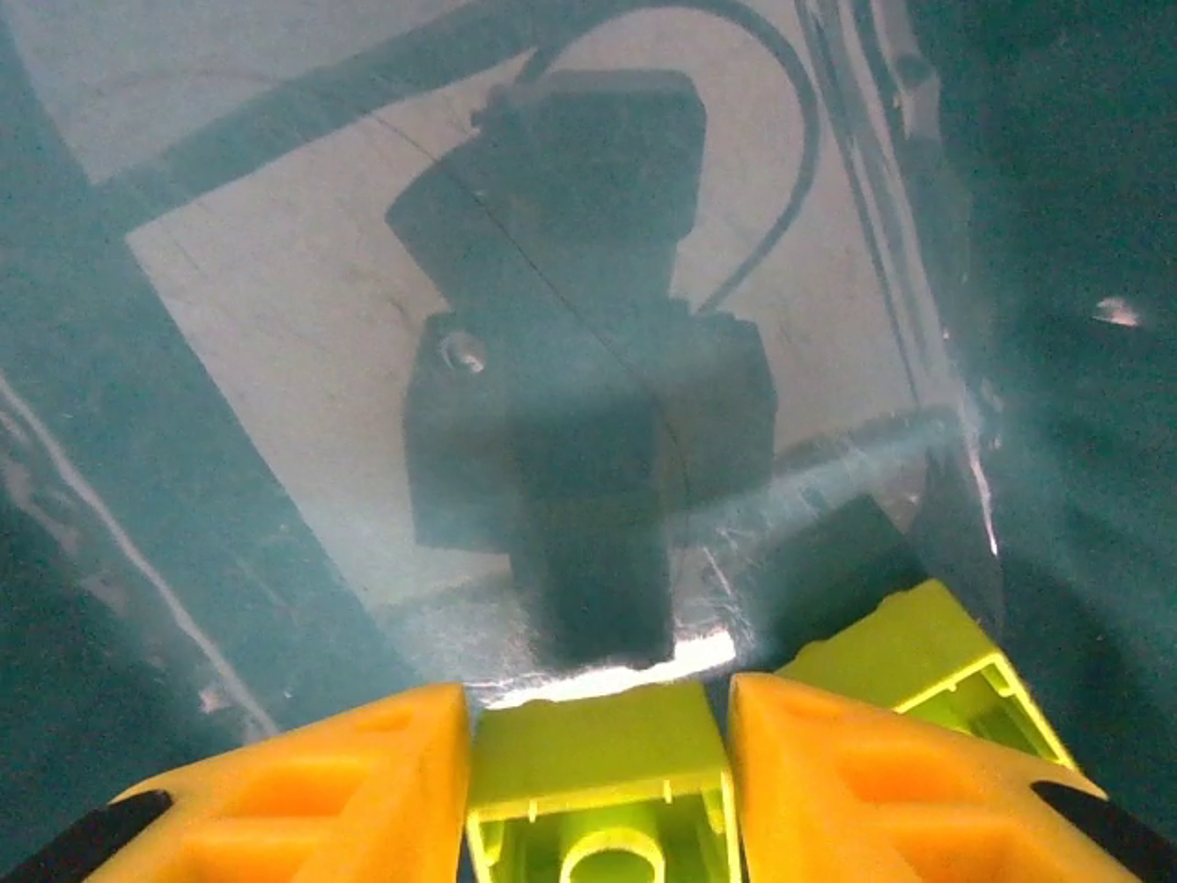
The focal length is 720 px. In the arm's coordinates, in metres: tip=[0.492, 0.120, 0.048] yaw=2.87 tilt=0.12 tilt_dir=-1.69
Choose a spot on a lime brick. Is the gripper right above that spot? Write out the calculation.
Lime brick: pixel (593, 784)
Going straight down, the gripper lands at: (599, 714)
Gap right in the picture: about -0.001 m
Gap up in the picture: about 0.002 m
Picture right, in the arm's axes = (cos(yaw), sin(yaw)) = (cos(2.87), sin(2.87)) = (-0.963, 0.268)
Picture up, in the arm's axes = (-sin(yaw), cos(yaw)) = (-0.268, -0.963)
Move = gap right * picture right + gap up * picture up = -0.001 * (-0.963, 0.268) + 0.002 * (-0.268, -0.963) = (0.000, -0.002) m
Target = tip + move = (0.492, 0.120) + (0.000, -0.002) = (0.492, 0.118) m
Distance to move = sqrt(0.000^2 + (-0.002)^2) = 0.002 m
Lined up (within 0.02 m)? 0.002 < 0.02, so yes
